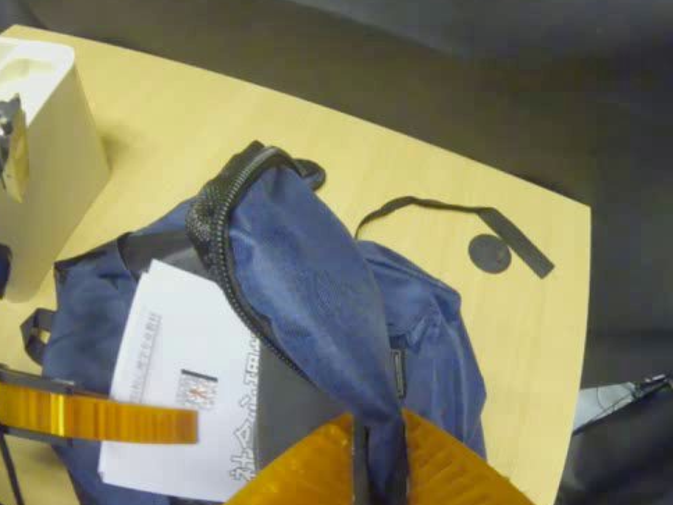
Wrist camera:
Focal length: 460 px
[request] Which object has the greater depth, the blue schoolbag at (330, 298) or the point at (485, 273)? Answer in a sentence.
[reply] Comparing the point at (485, 273) and the blue schoolbag at (330, 298), the more distant object is the point at (485, 273).
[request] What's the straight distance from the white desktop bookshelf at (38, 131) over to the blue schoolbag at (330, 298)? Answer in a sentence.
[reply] Going straight from the white desktop bookshelf at (38, 131) to the blue schoolbag at (330, 298) covers 38.8 cm.
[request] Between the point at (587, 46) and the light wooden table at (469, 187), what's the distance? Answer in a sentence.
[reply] The estimated distance from the light wooden table at (469, 187) to the point at (587, 46) is 26.9 cm.
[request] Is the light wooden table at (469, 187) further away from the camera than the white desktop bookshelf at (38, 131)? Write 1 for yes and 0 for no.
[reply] 1
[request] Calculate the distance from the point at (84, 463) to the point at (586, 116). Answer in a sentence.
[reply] From the point at (84, 463) to the point at (586, 116) it is 64.8 cm.
